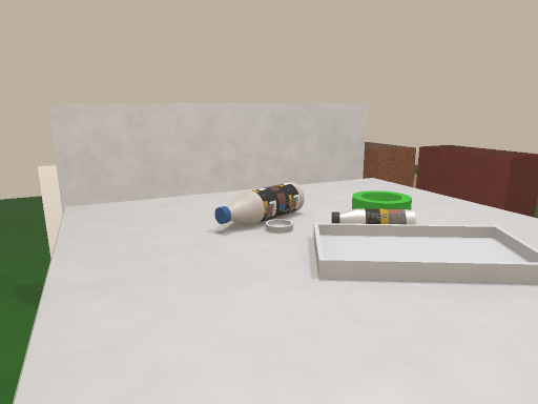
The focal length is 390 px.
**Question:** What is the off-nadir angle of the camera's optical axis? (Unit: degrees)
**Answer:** 76

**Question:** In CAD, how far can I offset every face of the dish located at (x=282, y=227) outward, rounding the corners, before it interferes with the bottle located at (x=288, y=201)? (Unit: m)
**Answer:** 0.012

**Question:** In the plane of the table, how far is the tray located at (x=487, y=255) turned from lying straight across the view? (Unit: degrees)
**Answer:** 4

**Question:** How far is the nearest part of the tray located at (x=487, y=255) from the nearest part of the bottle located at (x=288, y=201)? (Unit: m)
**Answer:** 0.106

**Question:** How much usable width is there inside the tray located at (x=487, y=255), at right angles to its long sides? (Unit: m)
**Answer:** 0.151

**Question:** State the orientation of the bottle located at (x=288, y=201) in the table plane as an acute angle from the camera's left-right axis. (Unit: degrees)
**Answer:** 47

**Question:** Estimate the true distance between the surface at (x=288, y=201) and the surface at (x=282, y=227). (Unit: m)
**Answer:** 0.098

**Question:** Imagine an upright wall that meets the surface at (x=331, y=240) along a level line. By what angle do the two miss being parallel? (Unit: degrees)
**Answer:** 89

